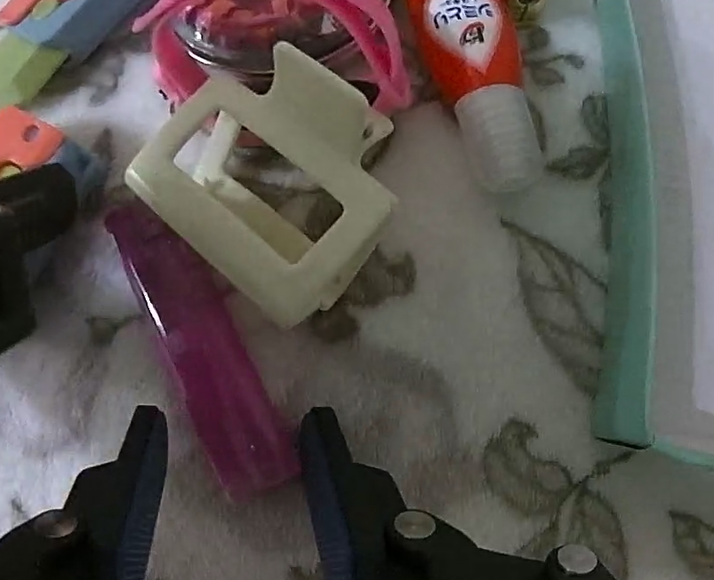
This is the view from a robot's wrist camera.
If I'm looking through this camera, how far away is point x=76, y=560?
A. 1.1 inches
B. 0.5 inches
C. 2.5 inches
C
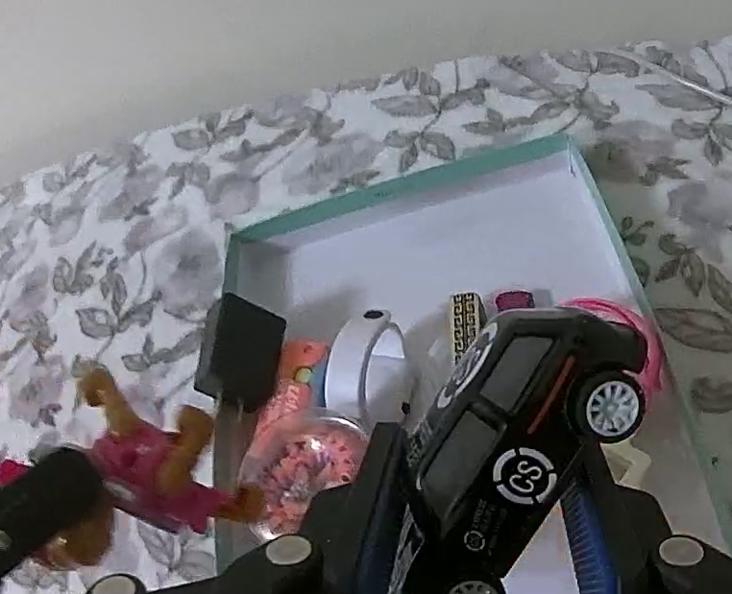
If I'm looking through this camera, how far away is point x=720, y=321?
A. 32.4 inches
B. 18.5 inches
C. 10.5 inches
C
